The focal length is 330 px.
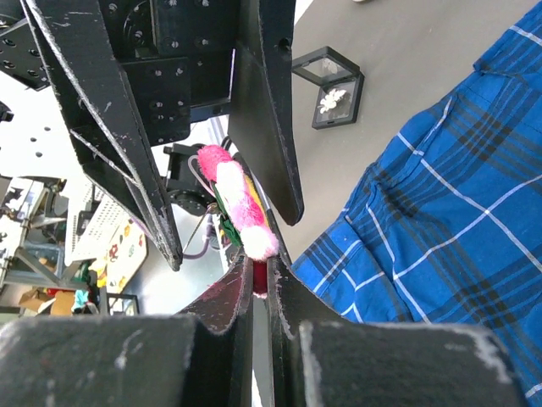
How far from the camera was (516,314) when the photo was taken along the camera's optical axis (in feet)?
0.83

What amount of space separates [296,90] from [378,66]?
0.484 ft

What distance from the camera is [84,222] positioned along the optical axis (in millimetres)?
1012

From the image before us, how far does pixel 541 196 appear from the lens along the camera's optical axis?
259 millimetres

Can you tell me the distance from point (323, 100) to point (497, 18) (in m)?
0.21

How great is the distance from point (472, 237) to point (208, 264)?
422mm

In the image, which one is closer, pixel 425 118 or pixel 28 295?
pixel 425 118

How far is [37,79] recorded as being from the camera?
0.24 m

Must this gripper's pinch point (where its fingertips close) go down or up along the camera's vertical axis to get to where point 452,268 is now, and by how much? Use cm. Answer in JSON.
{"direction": "down", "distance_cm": 3.5}

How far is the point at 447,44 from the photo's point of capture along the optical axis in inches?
14.19

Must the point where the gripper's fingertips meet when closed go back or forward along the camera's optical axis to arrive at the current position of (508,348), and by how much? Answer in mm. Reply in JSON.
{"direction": "forward", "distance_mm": 95}

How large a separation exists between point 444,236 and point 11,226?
3137 millimetres

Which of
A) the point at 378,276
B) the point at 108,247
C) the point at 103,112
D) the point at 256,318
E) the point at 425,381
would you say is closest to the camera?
the point at 425,381

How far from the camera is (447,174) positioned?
0.32 m

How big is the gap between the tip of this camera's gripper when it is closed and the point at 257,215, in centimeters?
3.4

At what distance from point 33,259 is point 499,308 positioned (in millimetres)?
3716

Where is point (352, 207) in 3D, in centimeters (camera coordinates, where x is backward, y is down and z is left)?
(-39.3, 0.1, -9.7)

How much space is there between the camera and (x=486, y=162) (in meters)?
0.30

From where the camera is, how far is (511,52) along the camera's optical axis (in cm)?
30.0

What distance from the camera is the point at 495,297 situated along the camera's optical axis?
0.875 feet

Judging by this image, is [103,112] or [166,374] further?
[103,112]

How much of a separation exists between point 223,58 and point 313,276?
0.29m

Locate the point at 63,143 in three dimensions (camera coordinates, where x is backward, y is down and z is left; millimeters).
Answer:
(-403, -77, 255)

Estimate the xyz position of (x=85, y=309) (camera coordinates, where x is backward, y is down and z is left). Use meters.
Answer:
(-3.169, 0.996, 1.784)

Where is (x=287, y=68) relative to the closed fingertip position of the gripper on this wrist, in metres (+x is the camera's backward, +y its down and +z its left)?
(-0.003, -0.084, -0.011)

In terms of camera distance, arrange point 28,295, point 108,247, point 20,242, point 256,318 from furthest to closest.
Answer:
point 28,295, point 20,242, point 108,247, point 256,318

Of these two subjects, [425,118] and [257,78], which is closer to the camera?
[257,78]
